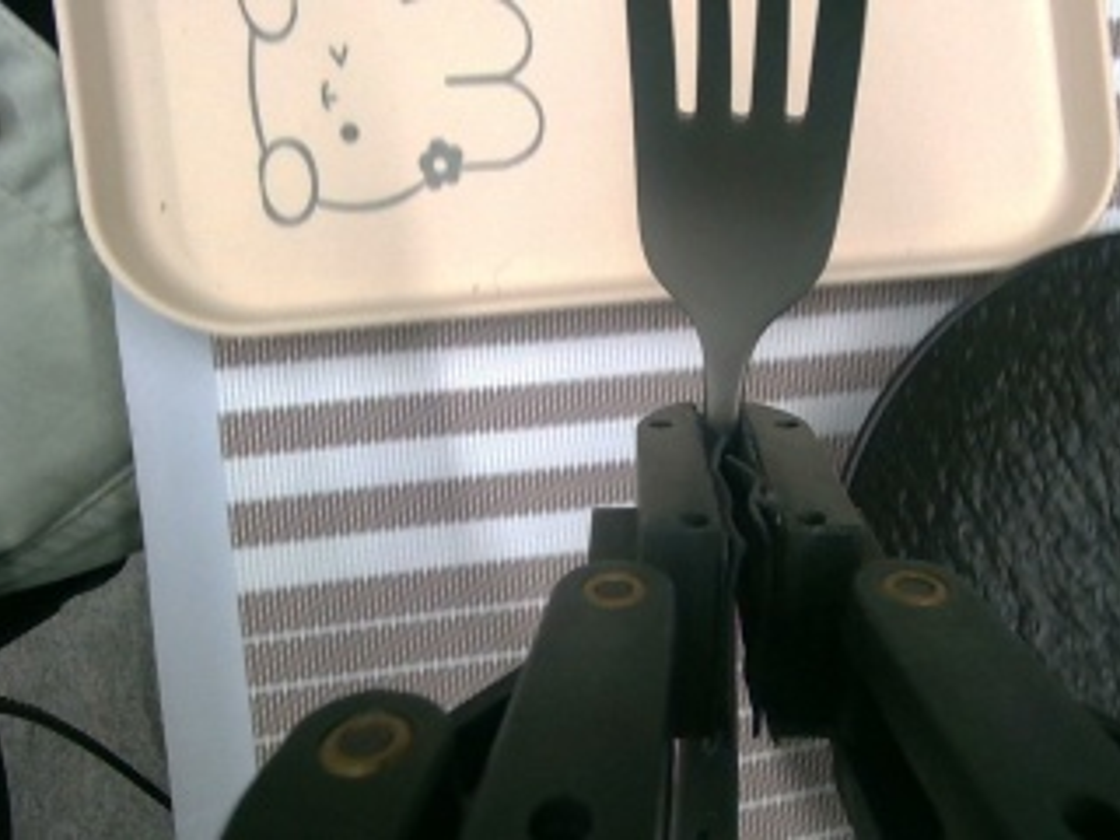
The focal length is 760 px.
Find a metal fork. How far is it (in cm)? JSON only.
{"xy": [740, 176], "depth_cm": 10.1}
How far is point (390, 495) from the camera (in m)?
0.195
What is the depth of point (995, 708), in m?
0.055
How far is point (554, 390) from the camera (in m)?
0.202
